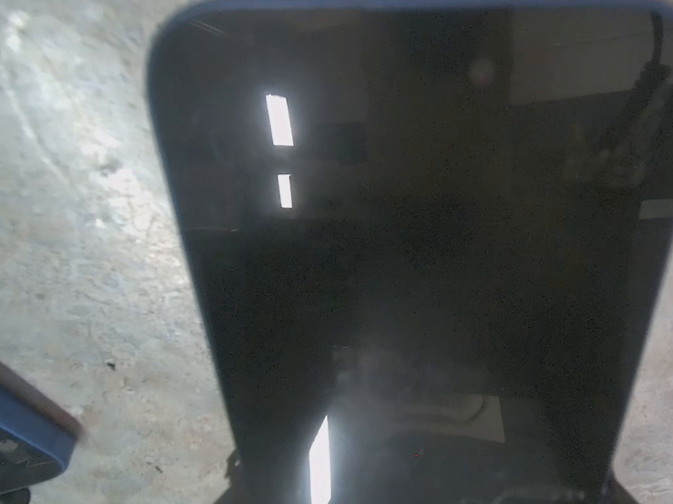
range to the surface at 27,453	14.2 cm
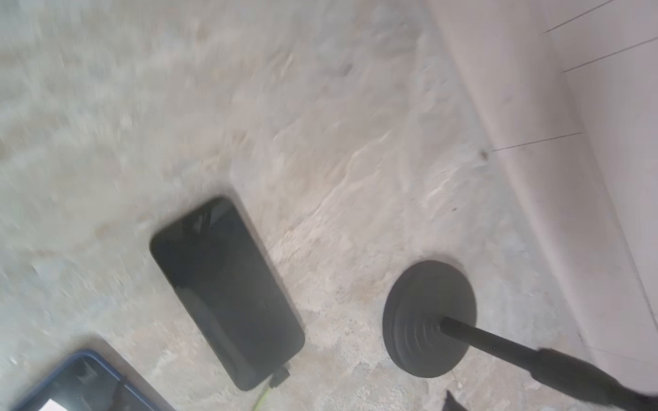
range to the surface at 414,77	33.2 cm
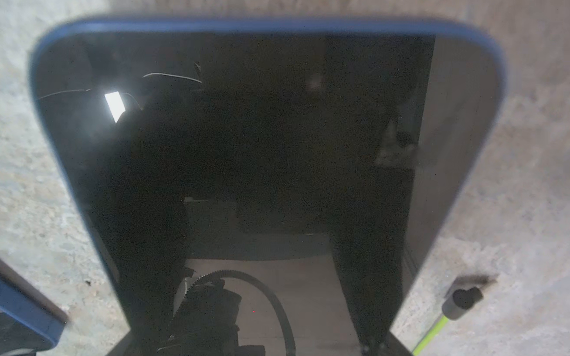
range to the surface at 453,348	16.9 cm
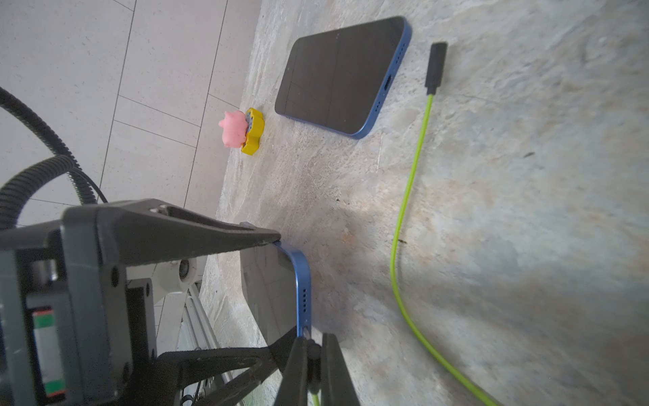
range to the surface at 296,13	27.4 cm
